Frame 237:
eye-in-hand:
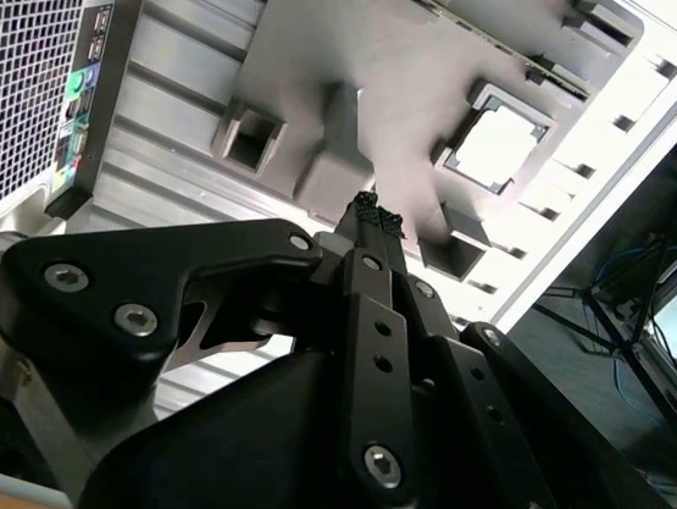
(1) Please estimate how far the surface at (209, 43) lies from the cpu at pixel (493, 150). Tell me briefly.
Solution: Just about 7.9 in.
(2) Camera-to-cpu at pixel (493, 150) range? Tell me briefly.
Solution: Around 12.9 in.
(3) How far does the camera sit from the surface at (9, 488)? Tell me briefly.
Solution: Estimated at 32.1 in.
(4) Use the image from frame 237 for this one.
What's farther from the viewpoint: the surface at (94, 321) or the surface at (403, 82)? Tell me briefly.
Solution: It's the surface at (403, 82).
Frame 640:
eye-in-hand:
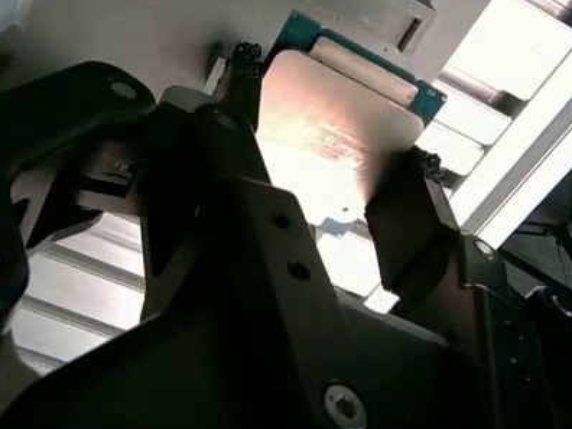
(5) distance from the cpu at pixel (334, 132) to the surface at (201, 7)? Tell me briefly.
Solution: The distance is about 3.3 in.
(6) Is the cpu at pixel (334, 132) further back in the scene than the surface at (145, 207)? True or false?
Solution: True
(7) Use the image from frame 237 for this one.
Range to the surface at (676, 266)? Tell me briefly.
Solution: 43.8 in.
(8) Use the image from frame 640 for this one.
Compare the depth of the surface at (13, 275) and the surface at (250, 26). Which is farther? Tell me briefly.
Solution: The surface at (250, 26) is more distant.
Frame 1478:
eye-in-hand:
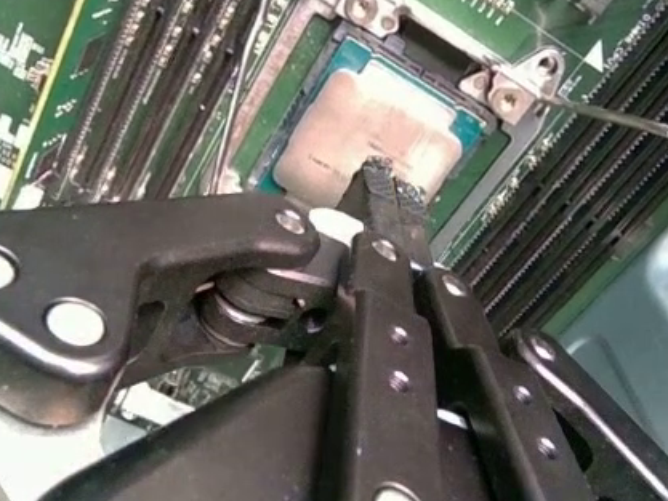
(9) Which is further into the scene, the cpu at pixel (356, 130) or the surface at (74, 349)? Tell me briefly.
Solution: The cpu at pixel (356, 130), by depth.
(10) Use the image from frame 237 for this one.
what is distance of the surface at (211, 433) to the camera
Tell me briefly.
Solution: 2.5 in from the camera.
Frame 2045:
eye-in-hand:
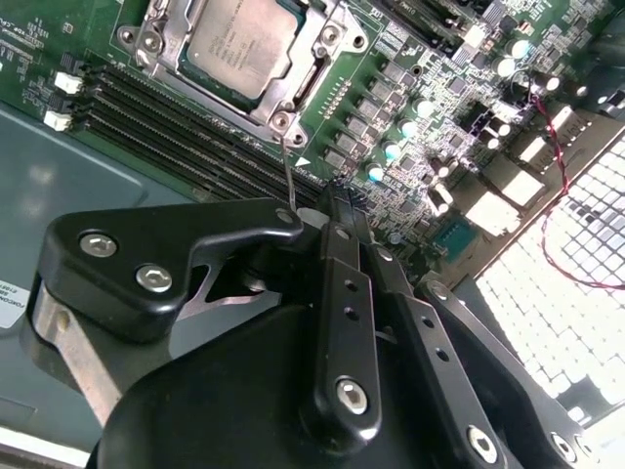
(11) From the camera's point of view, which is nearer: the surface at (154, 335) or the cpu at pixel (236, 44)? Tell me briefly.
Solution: Looks like the surface at (154, 335).
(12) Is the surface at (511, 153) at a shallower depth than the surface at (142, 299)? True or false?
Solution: False
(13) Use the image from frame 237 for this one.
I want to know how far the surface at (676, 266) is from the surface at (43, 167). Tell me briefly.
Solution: Approximately 49.8 in.
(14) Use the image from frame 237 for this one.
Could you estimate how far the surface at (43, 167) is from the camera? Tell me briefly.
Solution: It's 11.4 in away.
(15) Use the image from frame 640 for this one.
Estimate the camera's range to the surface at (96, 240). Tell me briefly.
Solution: Roughly 10.6 in.
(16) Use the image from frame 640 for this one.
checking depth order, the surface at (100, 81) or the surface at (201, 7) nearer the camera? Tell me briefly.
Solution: The surface at (100, 81).
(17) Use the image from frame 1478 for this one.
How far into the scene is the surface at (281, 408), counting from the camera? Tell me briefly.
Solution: Maybe 3.0 in.
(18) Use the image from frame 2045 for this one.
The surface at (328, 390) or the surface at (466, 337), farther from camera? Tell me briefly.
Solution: Probably the surface at (466, 337).
